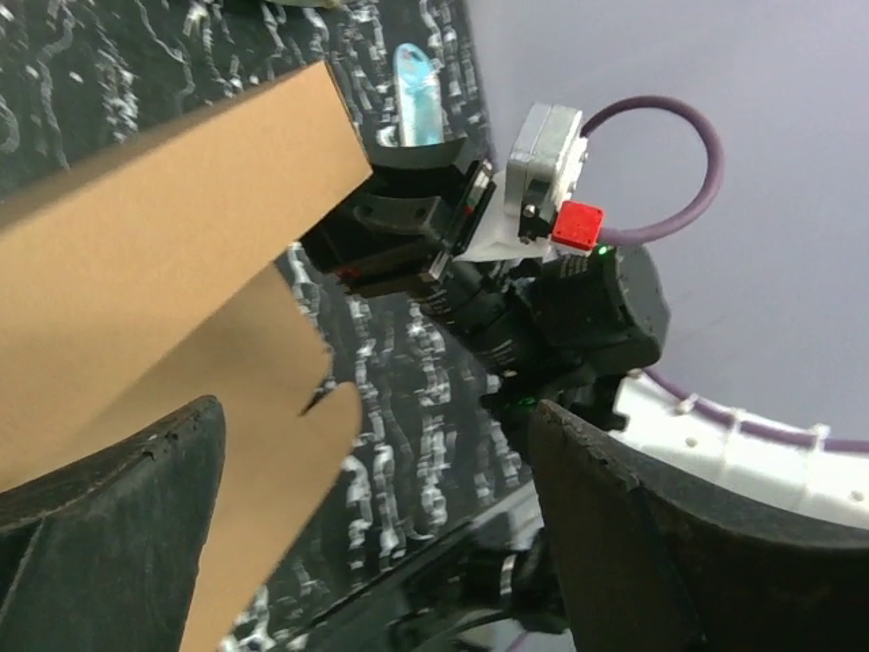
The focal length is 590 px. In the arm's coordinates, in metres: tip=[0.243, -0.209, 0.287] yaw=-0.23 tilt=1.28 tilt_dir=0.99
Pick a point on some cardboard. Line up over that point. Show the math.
Cardboard: pixel (29, 338)
Going straight down, the gripper lands at: (15, 440)
Error right in the picture: about -0.051 m (measured in the arm's xy plane; from this camera angle, the point appears right of the landing spot)
Error up in the picture: about 0.023 m
Picture right, in the arm's axes = (cos(yaw), sin(yaw)) = (cos(-0.23), sin(-0.23)) = (0.974, -0.228)
Picture up, in the arm's axes = (-sin(yaw), cos(yaw)) = (0.228, 0.974)
Move = error right * picture right + error up * picture up = -0.051 * (0.974, -0.228) + 0.023 * (0.228, 0.974) = (-0.044, 0.034) m
Target = tip + move = (0.243, -0.209) + (-0.044, 0.034) = (0.199, -0.175) m
Length of the move = sqrt((-0.044)^2 + 0.034^2) = 0.056 m
Lined up already (within 0.02 m)? 0.056 >= 0.02, so no
